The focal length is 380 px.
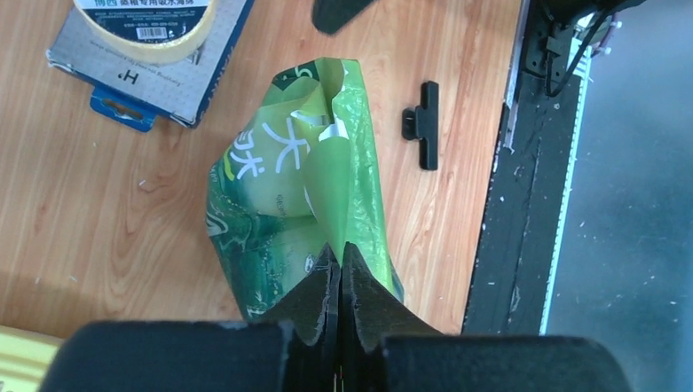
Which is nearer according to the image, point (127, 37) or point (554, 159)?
point (127, 37)

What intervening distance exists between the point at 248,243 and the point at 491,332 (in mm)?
351

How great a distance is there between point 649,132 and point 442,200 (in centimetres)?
37.9

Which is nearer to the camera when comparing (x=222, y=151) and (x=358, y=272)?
(x=358, y=272)

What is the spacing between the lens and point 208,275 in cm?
36.3

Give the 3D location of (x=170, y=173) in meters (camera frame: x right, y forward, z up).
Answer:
(-0.162, 0.353, 0.021)

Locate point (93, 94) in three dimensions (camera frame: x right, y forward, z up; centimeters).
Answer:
(-21.2, 31.9, 8.5)

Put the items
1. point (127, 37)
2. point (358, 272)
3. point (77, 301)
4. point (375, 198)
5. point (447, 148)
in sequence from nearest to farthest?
point (358, 272)
point (375, 198)
point (127, 37)
point (77, 301)
point (447, 148)

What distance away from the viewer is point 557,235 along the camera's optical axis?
510 millimetres

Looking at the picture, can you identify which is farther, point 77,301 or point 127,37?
point 77,301

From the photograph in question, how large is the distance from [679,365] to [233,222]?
734 mm

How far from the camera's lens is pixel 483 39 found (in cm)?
47.7

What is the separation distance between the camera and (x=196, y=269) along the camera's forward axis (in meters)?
0.36

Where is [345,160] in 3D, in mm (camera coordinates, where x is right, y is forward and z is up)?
(0, 140, 13)

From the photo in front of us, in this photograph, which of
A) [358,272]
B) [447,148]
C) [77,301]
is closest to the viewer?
[358,272]

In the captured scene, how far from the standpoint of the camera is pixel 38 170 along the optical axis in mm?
317

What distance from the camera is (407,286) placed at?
1.431 ft

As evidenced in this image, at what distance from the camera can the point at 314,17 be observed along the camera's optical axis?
136mm

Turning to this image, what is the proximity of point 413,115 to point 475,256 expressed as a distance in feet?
0.62

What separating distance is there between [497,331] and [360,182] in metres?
0.39

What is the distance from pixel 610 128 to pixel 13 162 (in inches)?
27.34

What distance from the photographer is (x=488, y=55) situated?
1.576 ft

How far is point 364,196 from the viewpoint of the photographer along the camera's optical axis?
0.17 metres
